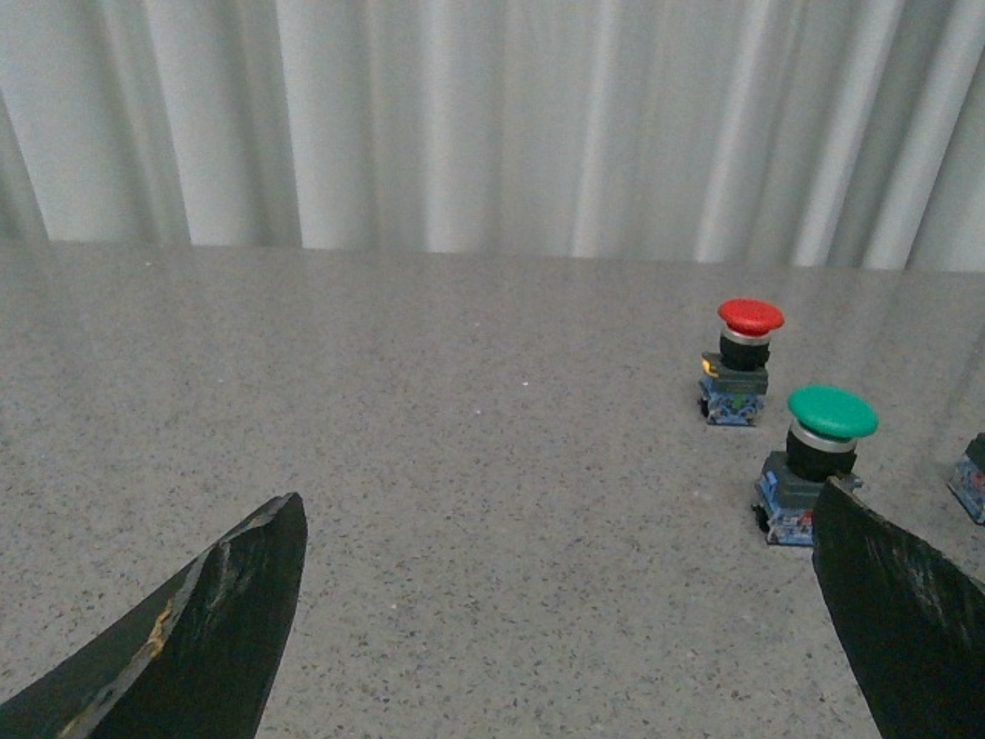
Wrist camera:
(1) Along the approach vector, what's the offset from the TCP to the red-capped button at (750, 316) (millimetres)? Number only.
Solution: 260
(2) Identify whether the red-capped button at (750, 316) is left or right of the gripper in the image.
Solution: right
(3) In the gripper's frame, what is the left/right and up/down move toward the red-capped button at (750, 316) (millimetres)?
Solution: right: 147 / down: 82
